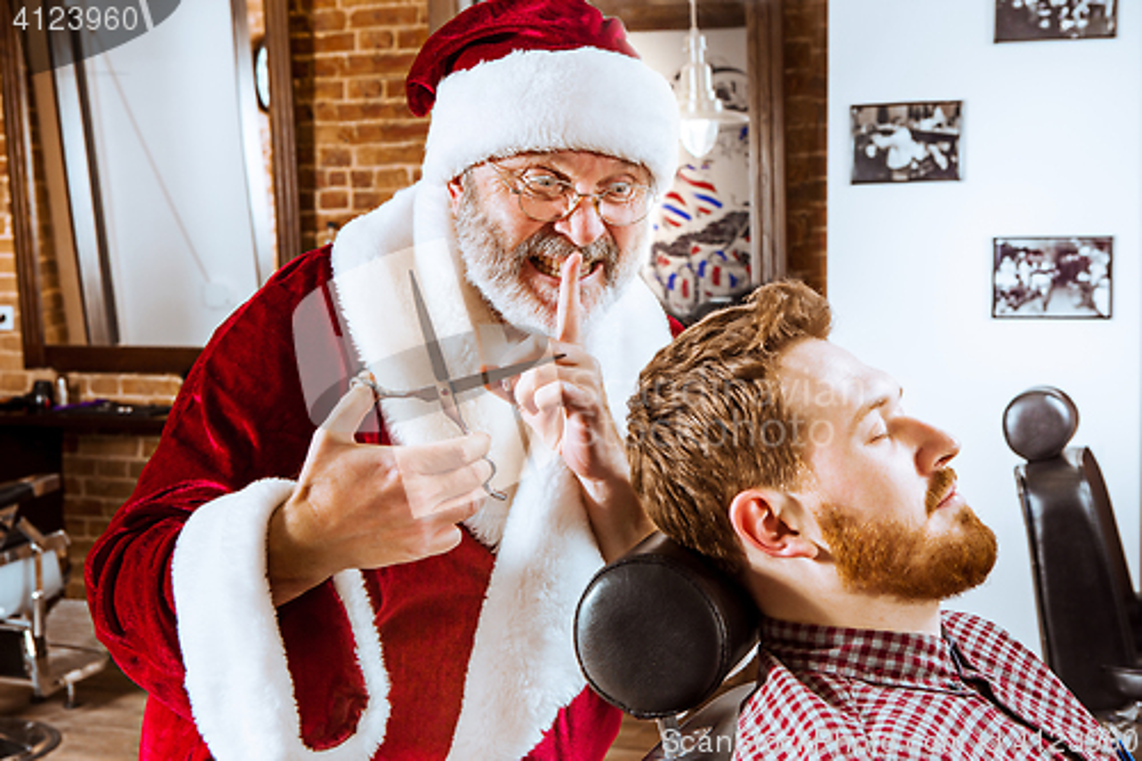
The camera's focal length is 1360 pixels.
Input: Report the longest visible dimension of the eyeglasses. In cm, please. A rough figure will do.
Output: The longest side of the eyeglasses is approximately 13 centimetres.
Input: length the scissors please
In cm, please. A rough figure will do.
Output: The object referred to as the scissors is roughly 19 centimetres long.
